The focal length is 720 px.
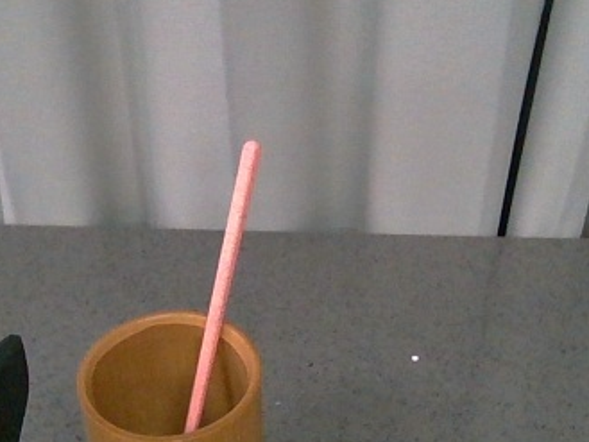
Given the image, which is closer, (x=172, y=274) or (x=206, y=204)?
(x=172, y=274)

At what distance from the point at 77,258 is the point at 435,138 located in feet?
1.062

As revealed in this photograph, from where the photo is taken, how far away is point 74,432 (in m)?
0.448

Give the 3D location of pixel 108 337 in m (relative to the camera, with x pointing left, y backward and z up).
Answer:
(0.087, -0.331, -0.054)

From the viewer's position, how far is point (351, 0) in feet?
1.855

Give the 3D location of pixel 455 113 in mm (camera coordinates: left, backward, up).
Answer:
(-131, -592, 89)

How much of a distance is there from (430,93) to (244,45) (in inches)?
6.14

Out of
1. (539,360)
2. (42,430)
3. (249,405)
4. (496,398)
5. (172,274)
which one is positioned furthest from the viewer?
(172,274)

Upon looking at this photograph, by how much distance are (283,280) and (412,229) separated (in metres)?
0.140

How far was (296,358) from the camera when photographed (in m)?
0.512

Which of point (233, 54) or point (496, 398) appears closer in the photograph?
point (496, 398)

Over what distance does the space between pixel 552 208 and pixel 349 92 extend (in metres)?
0.209

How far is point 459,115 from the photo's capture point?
0.592 metres

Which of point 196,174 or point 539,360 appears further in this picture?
point 196,174

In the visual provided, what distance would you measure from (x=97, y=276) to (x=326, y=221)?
21.8 centimetres

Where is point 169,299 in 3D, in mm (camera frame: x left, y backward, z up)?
(101, -567, -63)

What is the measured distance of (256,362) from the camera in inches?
12.55

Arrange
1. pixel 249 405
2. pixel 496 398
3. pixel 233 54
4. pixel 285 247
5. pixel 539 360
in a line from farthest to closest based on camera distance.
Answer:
pixel 285 247, pixel 233 54, pixel 539 360, pixel 496 398, pixel 249 405

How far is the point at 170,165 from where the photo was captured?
0.623 m

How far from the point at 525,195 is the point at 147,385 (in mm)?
421

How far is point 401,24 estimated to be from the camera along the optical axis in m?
0.552

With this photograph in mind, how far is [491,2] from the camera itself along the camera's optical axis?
0.537 meters

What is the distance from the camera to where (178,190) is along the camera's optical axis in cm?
63.6
